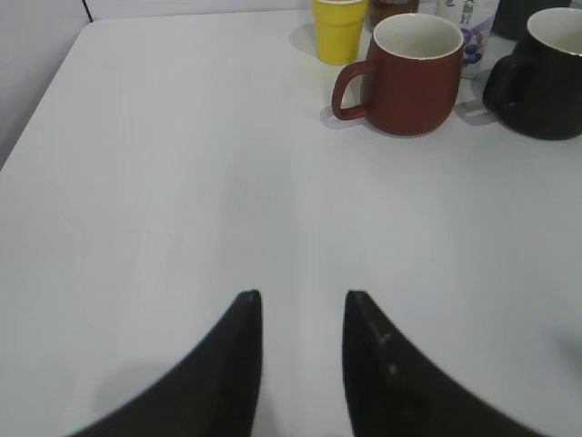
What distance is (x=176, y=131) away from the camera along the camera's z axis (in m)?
0.447

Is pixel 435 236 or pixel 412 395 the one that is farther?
pixel 435 236

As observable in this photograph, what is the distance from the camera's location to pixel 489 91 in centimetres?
40.8

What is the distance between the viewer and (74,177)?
1.338 ft

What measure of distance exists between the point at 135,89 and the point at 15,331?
28.7cm

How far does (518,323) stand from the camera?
297 mm

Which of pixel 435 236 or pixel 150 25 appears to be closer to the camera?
pixel 435 236

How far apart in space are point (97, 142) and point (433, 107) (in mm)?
318

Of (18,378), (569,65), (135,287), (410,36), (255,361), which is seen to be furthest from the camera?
(410,36)

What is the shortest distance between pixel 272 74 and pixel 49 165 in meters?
0.249

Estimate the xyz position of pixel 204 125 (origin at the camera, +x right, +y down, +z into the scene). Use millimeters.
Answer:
(-88, -79, 453)

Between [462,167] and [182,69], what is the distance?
0.330 m

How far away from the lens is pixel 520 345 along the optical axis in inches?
11.29

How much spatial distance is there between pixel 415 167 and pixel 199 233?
0.196m

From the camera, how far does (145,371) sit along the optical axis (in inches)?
11.24

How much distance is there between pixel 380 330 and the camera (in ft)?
0.309

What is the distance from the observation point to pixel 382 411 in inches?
2.96

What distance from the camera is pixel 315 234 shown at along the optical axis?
353 mm

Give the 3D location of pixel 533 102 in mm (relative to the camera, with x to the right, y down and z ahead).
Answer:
(215, -90, 400)

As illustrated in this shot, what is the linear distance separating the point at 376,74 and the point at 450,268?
179 millimetres

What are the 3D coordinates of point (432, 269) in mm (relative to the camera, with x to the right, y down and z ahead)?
(103, 48, 327)

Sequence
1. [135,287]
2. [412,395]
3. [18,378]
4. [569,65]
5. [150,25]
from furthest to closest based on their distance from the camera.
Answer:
1. [150,25]
2. [569,65]
3. [135,287]
4. [18,378]
5. [412,395]

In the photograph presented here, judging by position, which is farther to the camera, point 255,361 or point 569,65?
point 569,65
